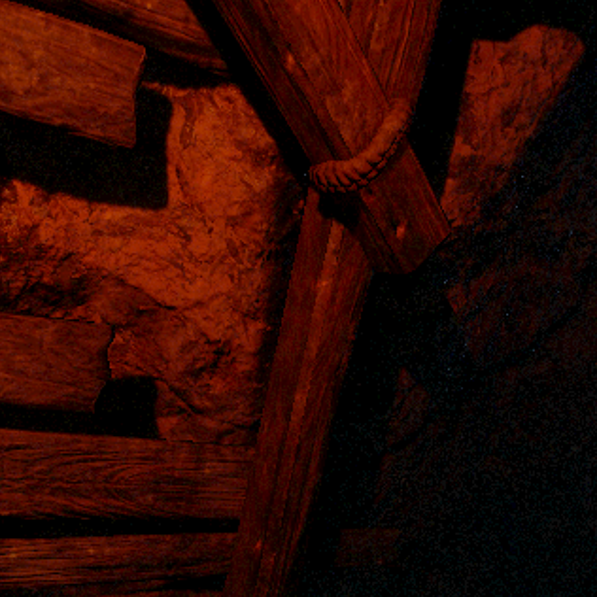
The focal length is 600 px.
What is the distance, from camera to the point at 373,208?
59.3 inches

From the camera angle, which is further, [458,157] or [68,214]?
[458,157]

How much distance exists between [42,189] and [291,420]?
985mm

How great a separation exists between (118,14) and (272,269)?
0.80 m

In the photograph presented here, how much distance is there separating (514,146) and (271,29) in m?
1.26

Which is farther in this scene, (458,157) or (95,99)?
(458,157)

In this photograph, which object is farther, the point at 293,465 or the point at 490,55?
the point at 490,55

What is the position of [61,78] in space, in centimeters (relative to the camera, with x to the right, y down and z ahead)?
(-57, -51, 154)

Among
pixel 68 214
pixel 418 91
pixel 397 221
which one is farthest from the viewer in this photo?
pixel 68 214

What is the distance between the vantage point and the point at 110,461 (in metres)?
1.65

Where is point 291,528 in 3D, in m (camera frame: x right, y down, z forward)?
(-0.02, 0.65, 1.63)

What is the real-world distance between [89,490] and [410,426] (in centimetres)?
141

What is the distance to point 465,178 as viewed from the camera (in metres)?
2.31

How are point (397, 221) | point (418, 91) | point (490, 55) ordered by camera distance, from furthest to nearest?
point (490, 55) > point (418, 91) > point (397, 221)

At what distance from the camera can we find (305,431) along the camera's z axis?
1.63 meters

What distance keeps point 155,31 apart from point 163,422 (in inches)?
47.0

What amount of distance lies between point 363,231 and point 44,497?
111 cm

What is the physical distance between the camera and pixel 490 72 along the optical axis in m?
2.25

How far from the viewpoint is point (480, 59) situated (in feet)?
7.39

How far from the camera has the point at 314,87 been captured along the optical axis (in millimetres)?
1394

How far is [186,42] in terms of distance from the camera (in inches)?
66.2

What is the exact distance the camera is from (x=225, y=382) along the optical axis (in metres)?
2.06

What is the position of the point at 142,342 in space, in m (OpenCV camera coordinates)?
(-0.52, 0.16, 2.01)
